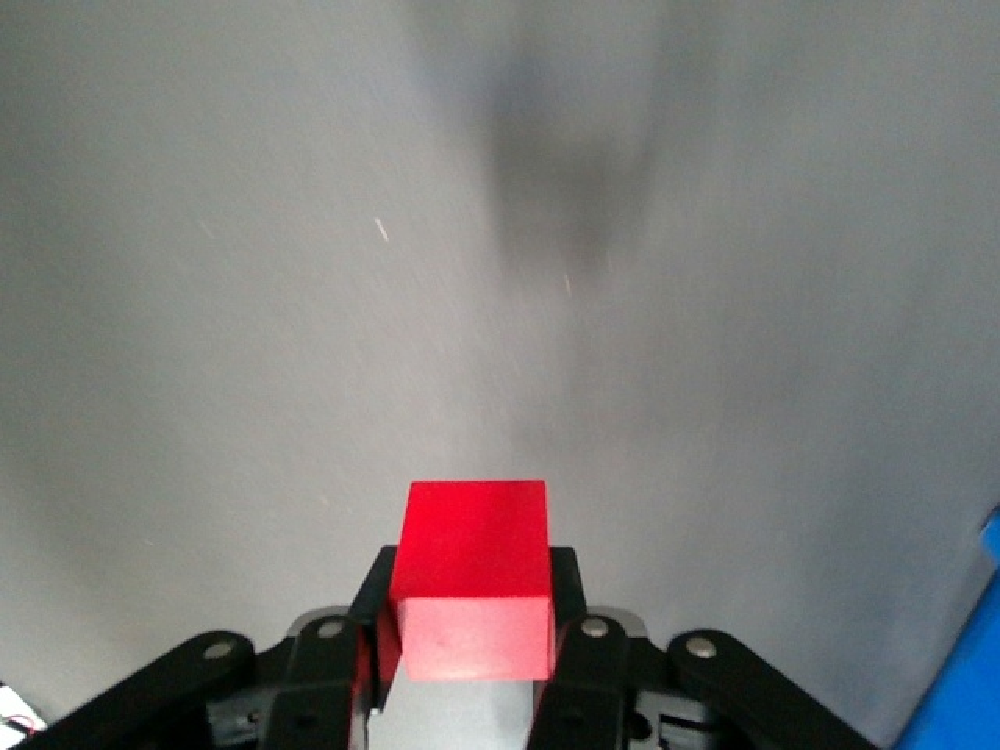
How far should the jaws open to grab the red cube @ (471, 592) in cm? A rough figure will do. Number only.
3
